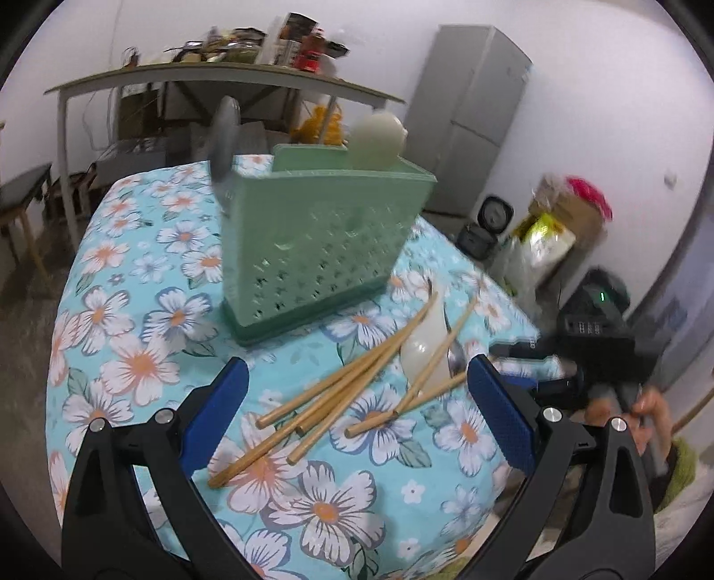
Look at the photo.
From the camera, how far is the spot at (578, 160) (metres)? About 1.354 metres from the camera.
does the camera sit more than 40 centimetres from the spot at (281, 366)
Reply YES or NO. NO
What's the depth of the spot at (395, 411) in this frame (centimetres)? It's 19.5 centimetres away.
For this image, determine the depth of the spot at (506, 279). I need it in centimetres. About 131.1 centimetres.
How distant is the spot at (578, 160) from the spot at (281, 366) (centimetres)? Best guess: 223.5 centimetres.
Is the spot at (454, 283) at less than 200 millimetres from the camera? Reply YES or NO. NO
